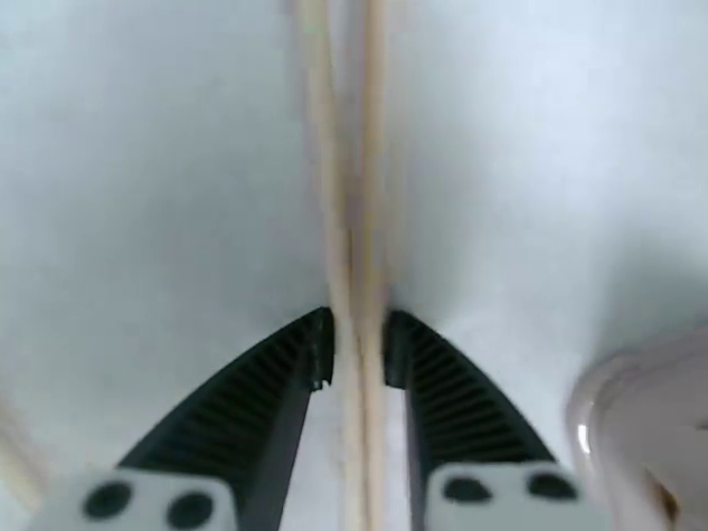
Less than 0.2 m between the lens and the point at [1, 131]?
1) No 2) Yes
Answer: 2) Yes
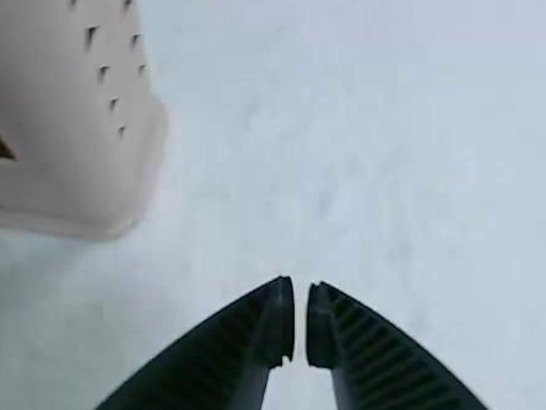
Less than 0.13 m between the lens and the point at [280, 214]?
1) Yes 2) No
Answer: 2) No
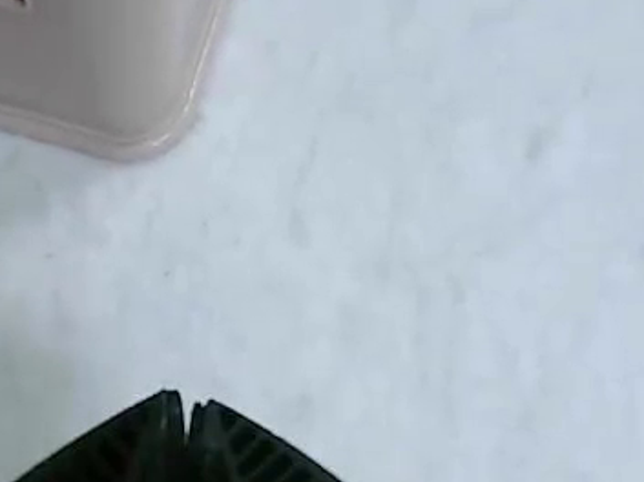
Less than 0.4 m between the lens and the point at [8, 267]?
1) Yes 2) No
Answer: 1) Yes
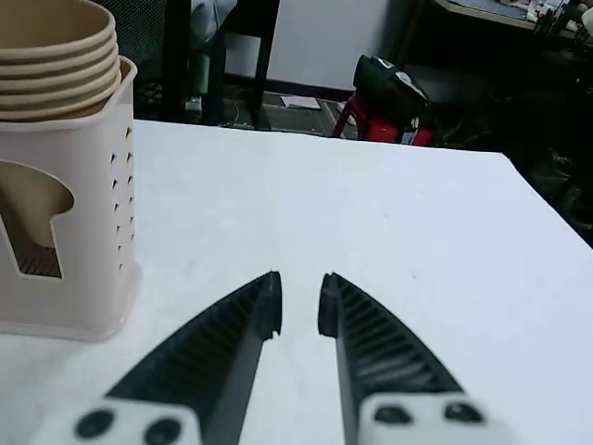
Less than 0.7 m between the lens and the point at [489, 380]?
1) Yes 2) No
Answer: 1) Yes
